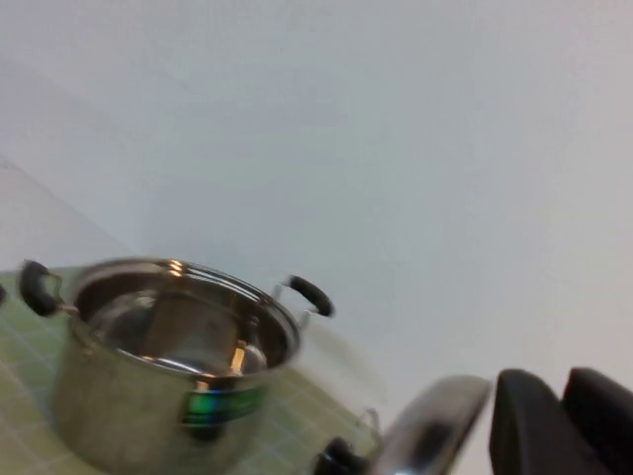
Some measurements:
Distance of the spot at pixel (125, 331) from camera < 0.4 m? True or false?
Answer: False
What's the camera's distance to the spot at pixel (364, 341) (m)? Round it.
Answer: Roughly 0.74 m.
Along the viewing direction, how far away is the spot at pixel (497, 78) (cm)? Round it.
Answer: That's 61 cm.
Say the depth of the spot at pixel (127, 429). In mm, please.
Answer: That's 510 mm.
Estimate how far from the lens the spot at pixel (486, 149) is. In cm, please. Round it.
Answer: I'd say 62 cm.
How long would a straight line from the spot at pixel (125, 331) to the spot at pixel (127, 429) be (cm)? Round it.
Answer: The distance is about 15 cm.
